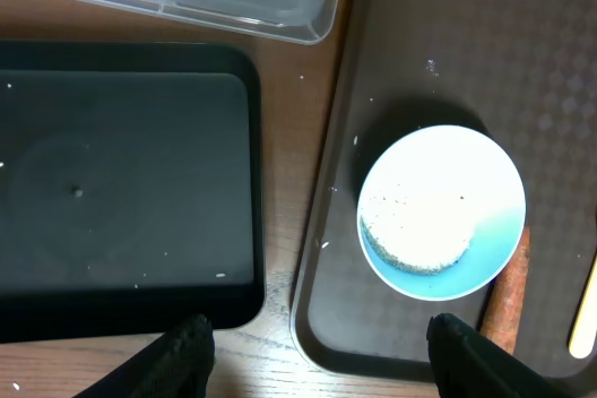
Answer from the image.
What width must the gripper clear to close on the bowl? Tell me briefly.
The span of the bowl from edge to edge is 11.7 centimetres.
